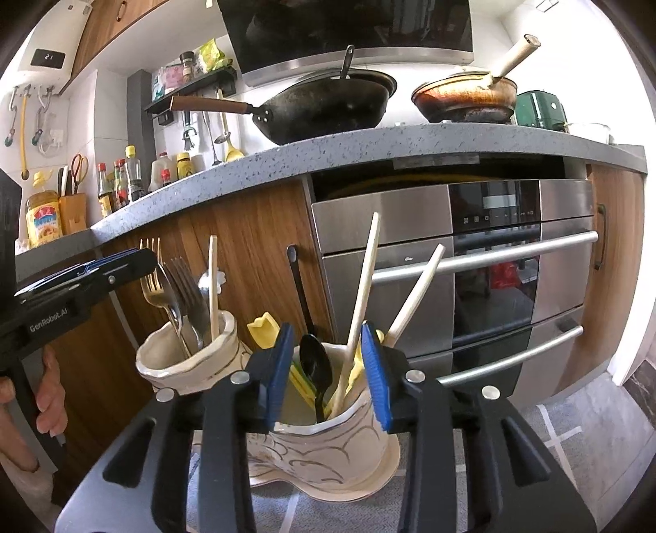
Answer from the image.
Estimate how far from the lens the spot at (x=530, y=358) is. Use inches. 13.5 in
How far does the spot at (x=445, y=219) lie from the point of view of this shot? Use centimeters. 33.4 cm
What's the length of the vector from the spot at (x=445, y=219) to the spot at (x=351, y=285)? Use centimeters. 17.1 cm
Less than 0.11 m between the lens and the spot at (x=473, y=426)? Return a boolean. True
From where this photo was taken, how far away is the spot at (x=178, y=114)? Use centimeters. 78.0 cm
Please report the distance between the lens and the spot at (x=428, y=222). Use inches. 13.3 in
